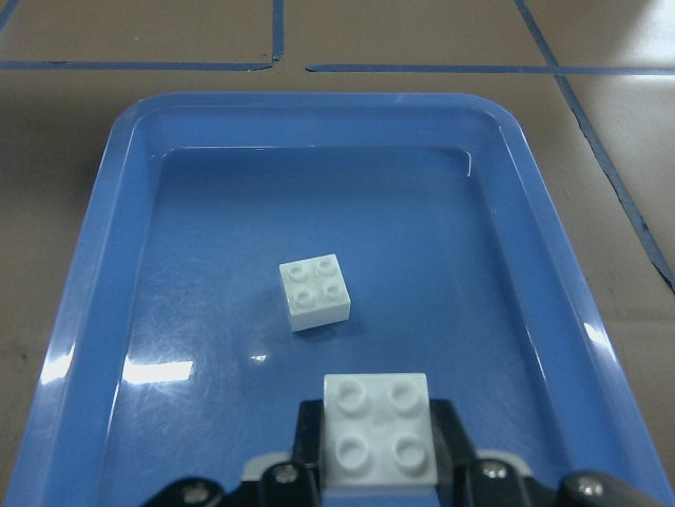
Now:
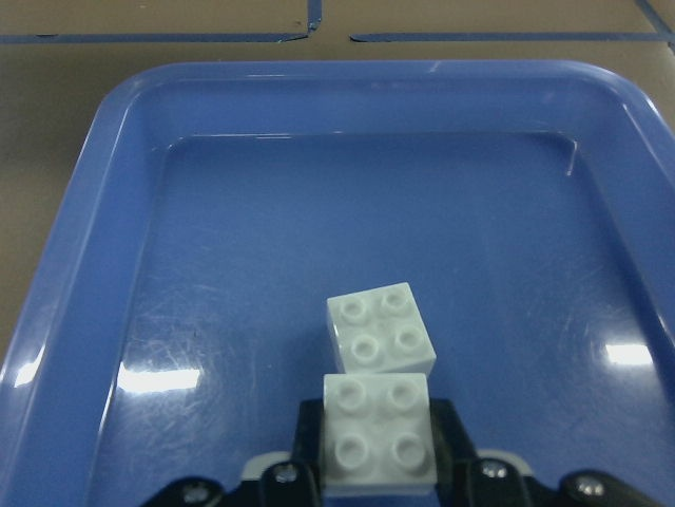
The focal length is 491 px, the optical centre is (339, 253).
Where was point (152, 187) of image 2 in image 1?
[152, 187]
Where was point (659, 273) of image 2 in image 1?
[513, 249]
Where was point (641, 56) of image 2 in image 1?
[533, 86]
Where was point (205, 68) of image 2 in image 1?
[191, 97]
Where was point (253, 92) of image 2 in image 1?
[228, 116]
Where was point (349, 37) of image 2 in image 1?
[305, 68]
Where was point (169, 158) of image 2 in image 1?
[164, 165]
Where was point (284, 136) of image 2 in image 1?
[252, 149]
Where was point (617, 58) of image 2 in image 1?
[513, 88]
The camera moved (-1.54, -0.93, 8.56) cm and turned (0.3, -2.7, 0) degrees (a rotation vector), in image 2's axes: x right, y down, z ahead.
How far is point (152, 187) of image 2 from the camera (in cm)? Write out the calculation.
Same point in image 1: (152, 187)
Lens distortion: small
Without the rotation = (152, 187) rotated by (-0.3, 2.7, 0) degrees = (178, 191)
Shift in x = 178 − 152 = 26 px
Pixels from centre = 178 − 339 = -161 px
Depth = (focal length × move right − pixels from centre × move ahead) / shift = (491 × (-1.54) − (-161) × 8.56) / 26 = (-756.14 − (-1378.16)) / 26 = 622.02 / 26 = 23.9 cm
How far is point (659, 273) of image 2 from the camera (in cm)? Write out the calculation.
Same point in image 1: (513, 249)
Lens distortion: small
Without the rotation = (513, 249) rotated by (-0.3, 2.7, 0) degrees = (540, 252)
Shift in x = 540 − 659 = -119 px
Pixels from centre = 540 − 339 = 201 px
Depth = (focal length × move right − pixels from centre × move ahead) / shift = (491 × (-1.54) − 201 × 8.56) / (-119) = (-756.14 − 1720.56) / (-119) = -2476.7 / (-119) = 20.8 cm
